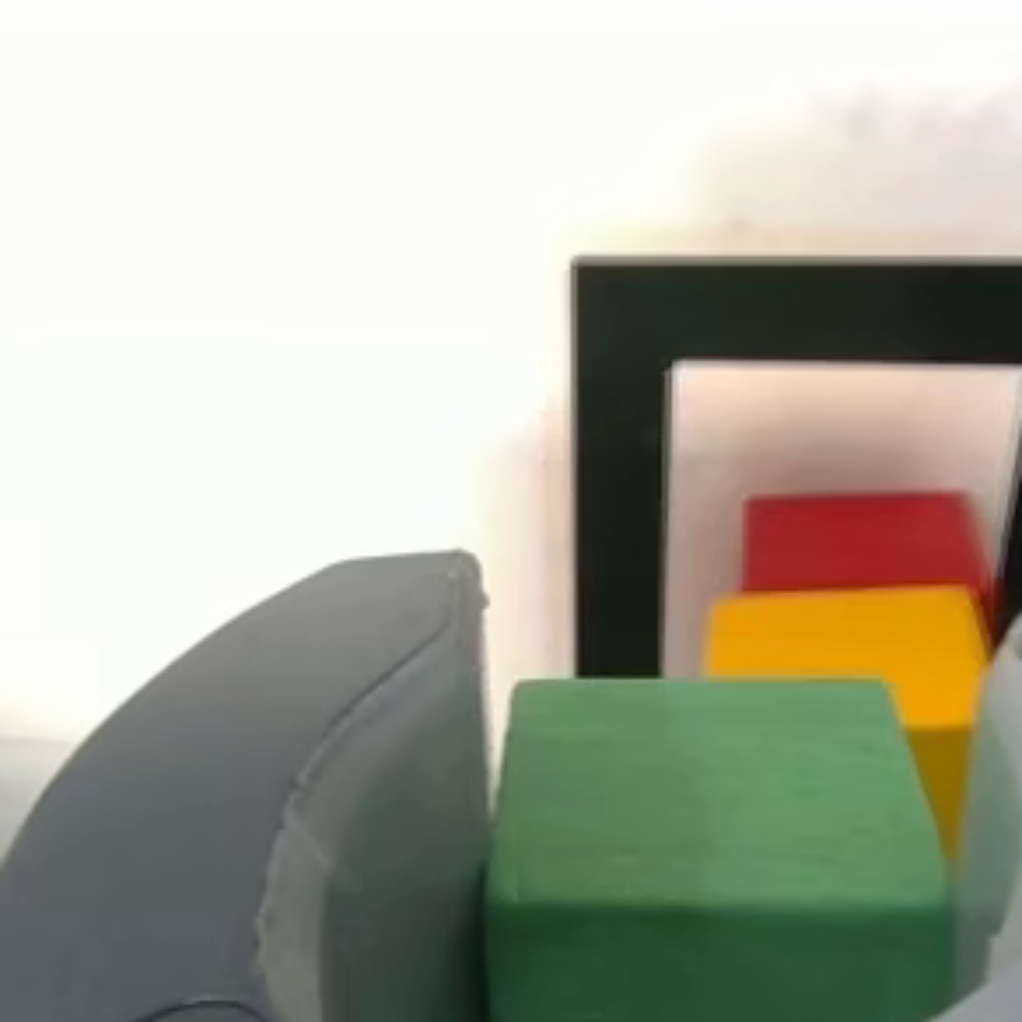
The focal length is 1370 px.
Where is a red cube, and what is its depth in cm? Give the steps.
Position in the image: (876, 540)
Edges: (743, 560), (985, 560)
Span in the image = 985 − 743 = 242 px
Actual span ≈ 3.9 cm
Distance = focal length × actual span / span in the image = 1370 × 3.9 / 242 = 22.1 cm
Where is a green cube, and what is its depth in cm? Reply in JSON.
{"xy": [757, 932], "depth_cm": 11.2}
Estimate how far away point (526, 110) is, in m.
0.225
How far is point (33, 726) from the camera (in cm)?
31.1
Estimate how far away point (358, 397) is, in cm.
25.6
